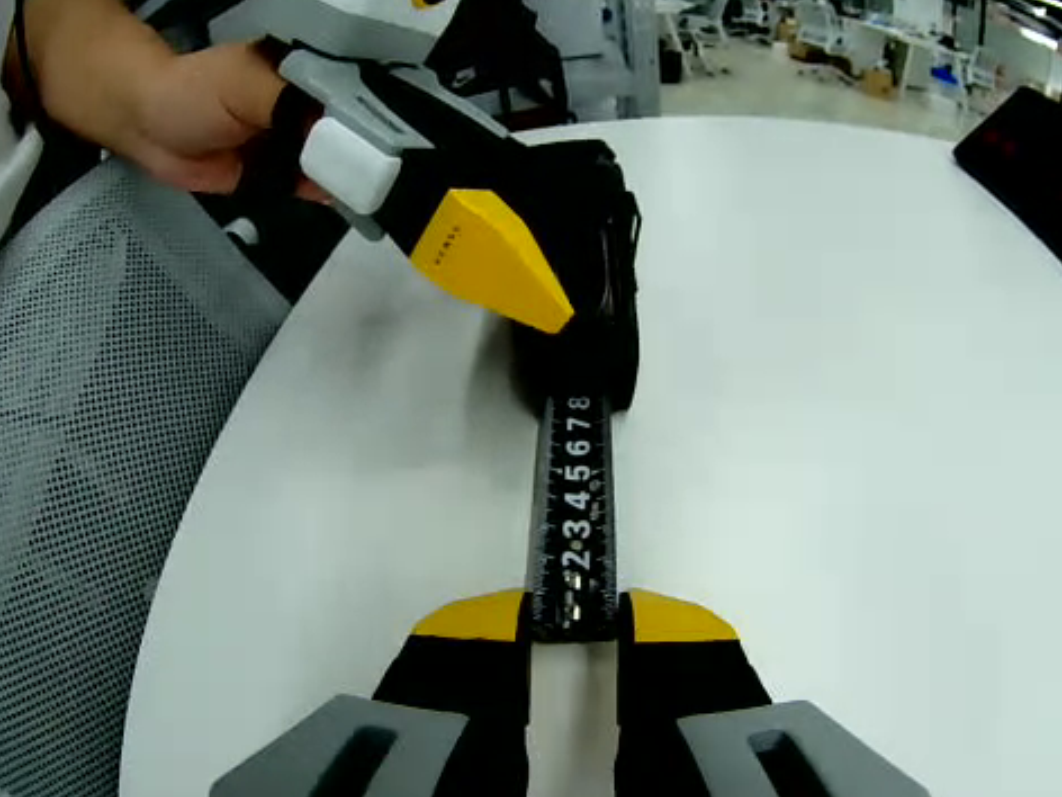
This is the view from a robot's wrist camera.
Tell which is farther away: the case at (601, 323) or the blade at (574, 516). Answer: For the case at (601, 323) versus the blade at (574, 516), the deeper object is the case.
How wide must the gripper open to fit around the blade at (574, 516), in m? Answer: The true width of the blade at (574, 516) is 0.023 m.
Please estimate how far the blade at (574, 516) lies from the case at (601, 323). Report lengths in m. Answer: Straight-line distance, the blade at (574, 516) to the case at (601, 323): 0.070 m.
